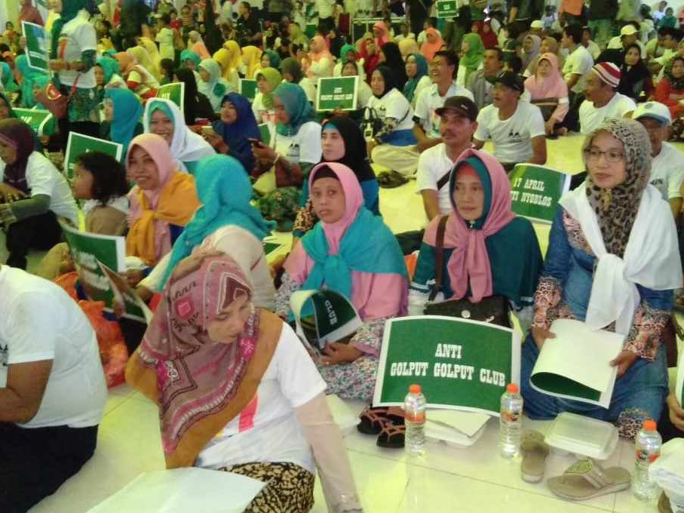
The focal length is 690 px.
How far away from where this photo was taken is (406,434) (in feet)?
8.40

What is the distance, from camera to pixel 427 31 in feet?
33.8

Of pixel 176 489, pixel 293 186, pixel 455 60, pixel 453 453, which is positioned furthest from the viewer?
pixel 455 60

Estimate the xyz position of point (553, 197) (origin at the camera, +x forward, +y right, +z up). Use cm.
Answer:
(399, 123, 34)

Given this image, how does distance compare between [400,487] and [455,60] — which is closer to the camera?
[400,487]

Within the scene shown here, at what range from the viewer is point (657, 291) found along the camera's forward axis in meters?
2.60

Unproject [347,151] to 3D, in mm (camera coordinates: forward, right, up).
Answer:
(3892, 30, 595)

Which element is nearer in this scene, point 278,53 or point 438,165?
point 438,165

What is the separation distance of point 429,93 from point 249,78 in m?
4.30

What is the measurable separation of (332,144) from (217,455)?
233 centimetres

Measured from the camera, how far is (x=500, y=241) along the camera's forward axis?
9.35 ft

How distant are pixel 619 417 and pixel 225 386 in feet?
5.13

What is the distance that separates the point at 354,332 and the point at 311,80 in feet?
21.6

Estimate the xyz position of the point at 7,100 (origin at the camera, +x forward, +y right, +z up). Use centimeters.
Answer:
(548, -266, 124)

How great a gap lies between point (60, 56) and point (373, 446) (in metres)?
4.89

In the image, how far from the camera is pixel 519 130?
5.07 m

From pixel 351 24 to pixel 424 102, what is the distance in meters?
7.72

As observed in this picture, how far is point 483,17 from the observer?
469 inches

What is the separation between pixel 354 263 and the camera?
9.62 feet

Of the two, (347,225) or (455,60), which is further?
(455,60)

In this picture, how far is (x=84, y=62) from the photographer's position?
19.5 feet

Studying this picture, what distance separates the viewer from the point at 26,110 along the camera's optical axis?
624 cm

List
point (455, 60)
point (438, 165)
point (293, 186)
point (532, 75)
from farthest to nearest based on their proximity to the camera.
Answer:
point (532, 75) > point (455, 60) > point (293, 186) > point (438, 165)
